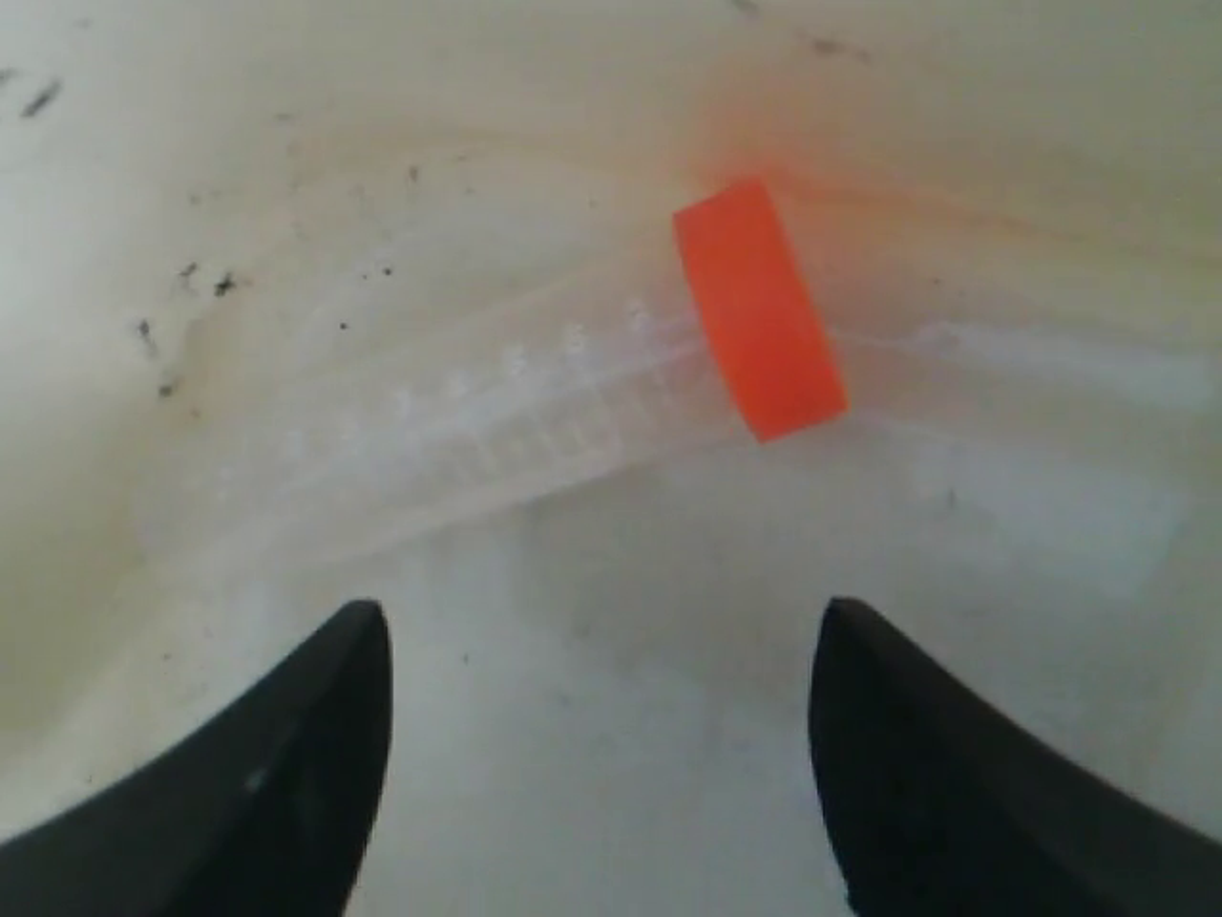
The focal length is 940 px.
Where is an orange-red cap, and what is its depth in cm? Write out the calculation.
Pixel: (766, 333)
Edges: (711, 197), (802, 426)
Span in pixels = sqrt((802 - 711)^2 + (426 - 197)^2) = 246 px
Actual span: about 3.5 cm
Depth = focal length * actual span / span in pixels = 940 * 3.5 / 246 = 13.4 cm
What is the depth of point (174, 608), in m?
0.169
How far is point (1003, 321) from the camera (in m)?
0.137
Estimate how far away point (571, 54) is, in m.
0.137
